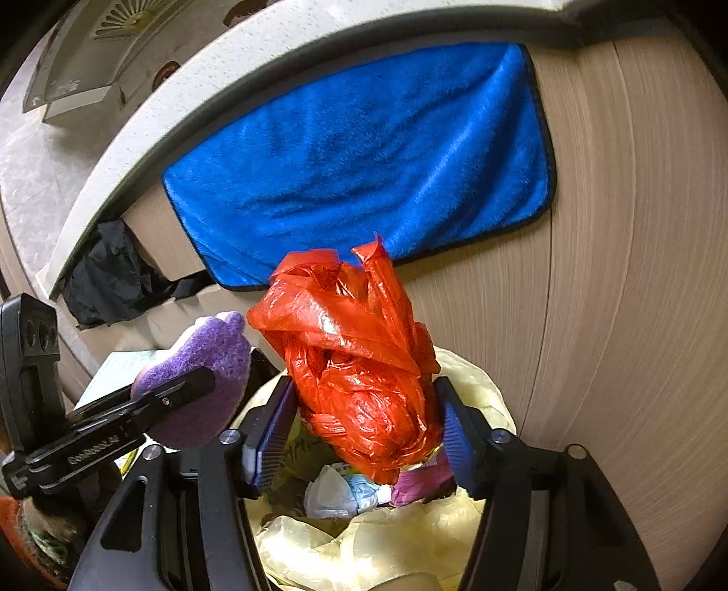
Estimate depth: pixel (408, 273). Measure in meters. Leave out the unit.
0.254
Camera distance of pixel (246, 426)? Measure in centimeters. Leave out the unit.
8.2
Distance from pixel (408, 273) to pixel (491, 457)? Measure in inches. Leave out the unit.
8.0
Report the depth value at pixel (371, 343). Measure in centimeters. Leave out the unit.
9.0
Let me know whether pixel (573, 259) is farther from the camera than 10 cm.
Yes
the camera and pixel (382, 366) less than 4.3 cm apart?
No
